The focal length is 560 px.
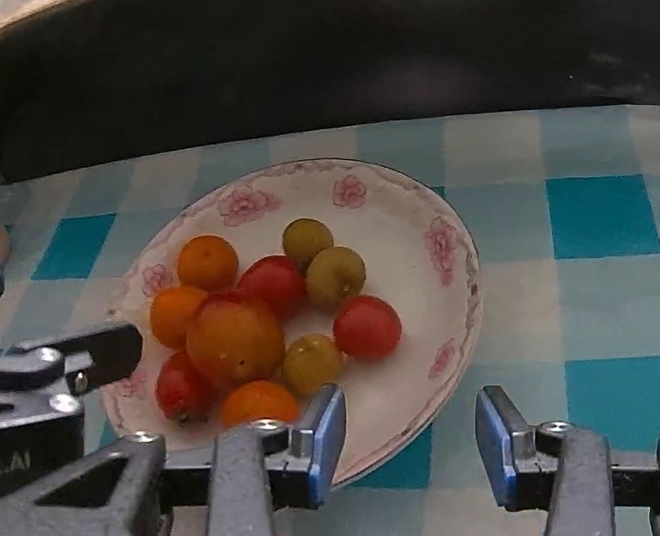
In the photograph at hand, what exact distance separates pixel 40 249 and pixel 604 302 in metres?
0.371

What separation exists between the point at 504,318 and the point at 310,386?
3.67 inches

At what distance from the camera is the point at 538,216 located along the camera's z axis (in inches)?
11.13

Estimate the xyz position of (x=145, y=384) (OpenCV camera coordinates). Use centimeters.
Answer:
(-9.0, 5.5, 26.2)

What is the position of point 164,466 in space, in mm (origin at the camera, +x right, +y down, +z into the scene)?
(-28, 33, 89)

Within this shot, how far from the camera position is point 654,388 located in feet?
0.683

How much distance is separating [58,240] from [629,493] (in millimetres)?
396

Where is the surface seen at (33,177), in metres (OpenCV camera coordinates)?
(-0.260, -0.077, 0.445)

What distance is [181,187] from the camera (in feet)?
1.237

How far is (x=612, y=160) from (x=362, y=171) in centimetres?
14.2

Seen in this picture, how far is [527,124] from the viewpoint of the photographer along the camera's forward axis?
0.318m

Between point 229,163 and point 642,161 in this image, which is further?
point 229,163

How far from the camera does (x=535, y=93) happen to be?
31.3 cm

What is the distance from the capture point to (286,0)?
287mm

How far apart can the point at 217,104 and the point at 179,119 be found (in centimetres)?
3.3

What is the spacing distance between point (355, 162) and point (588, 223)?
0.125m

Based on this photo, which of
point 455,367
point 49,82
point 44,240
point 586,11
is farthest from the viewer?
point 44,240

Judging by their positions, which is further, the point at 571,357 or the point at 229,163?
the point at 229,163

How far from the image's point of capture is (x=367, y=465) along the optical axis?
0.634 ft

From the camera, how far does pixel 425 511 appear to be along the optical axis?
209 millimetres

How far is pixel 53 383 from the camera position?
134mm

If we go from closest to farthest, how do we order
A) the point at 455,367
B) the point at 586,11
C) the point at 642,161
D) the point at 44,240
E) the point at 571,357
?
the point at 455,367 → the point at 571,357 → the point at 586,11 → the point at 642,161 → the point at 44,240
